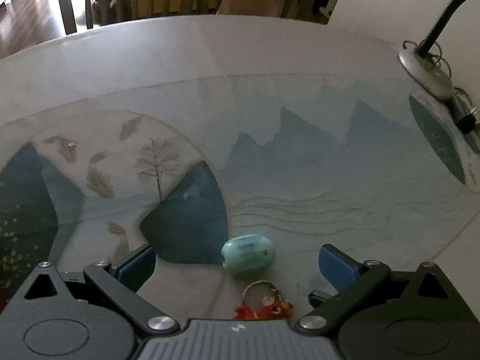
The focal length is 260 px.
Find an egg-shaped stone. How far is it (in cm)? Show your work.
Pixel: (248, 254)
Edge pixels: (223, 257), (274, 249)
Size in pixels = sqrt((274 - 223)^2 + (257 - 249)^2) = 52 px
Real size ≈ 3.8 cm
Depth = focal length * real size / size in pixels = 260 * 3.8 / 52 = 19.0 cm
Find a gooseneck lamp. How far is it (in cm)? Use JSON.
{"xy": [427, 66], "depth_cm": 43.4}
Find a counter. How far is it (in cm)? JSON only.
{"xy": [206, 48], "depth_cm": 31.9}
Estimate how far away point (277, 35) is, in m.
0.375
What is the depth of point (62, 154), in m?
0.206
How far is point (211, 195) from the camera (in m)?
0.216
